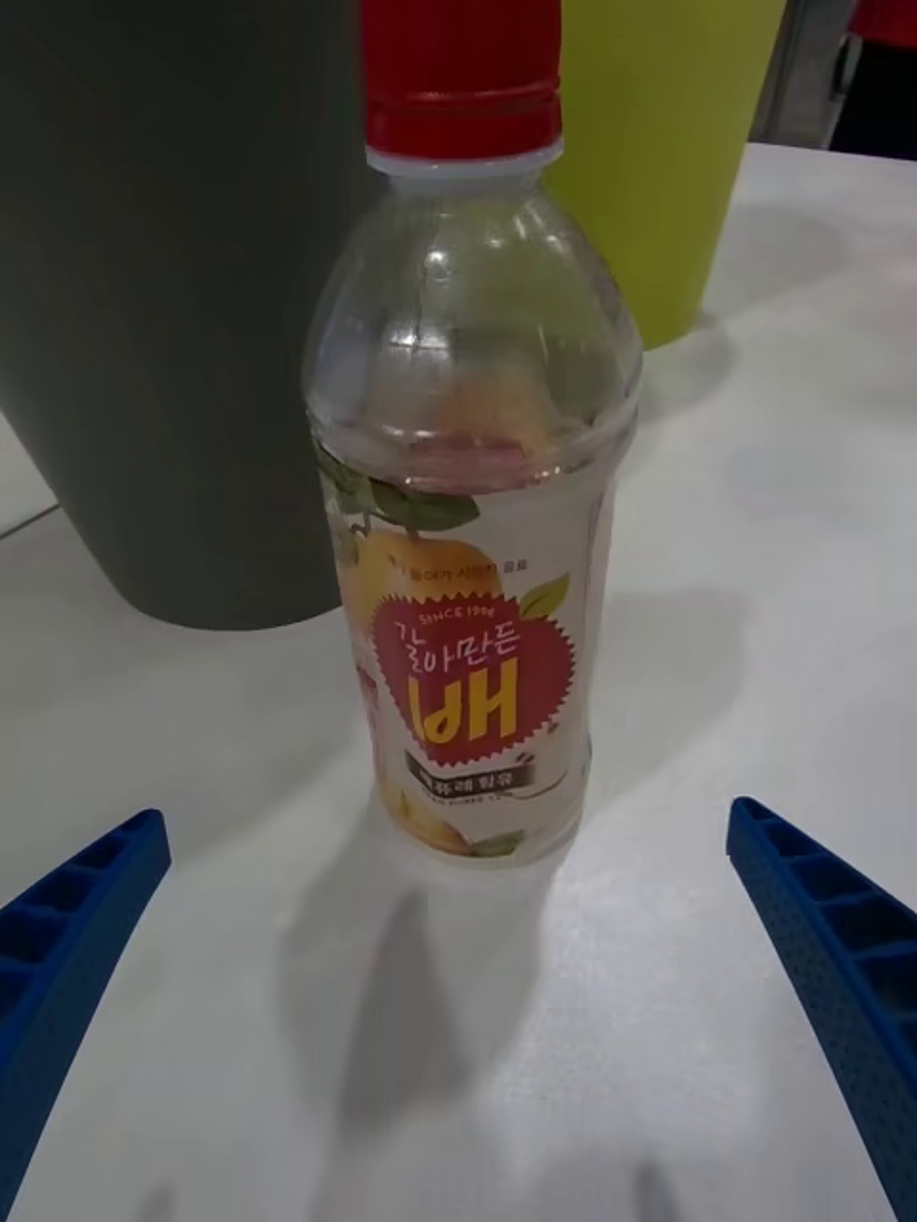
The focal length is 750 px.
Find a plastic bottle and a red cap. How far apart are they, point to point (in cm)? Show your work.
Plastic bottle: pixel (469, 459), depth ~ 12.9 cm
Red cap: pixel (463, 77), depth ~ 10.5 cm
Gap across the image ~ 4.9 cm
Depth gap = 12.9 - 10.5 = 2.4 cm
Total distance = sqrt(gap across the image**2 + depth gap**2) = sqrt(4.9**2 + 2.4**2) = 5.5 cm
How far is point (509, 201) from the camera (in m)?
0.119
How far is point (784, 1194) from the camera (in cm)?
17.1
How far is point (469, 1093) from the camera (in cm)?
18.8
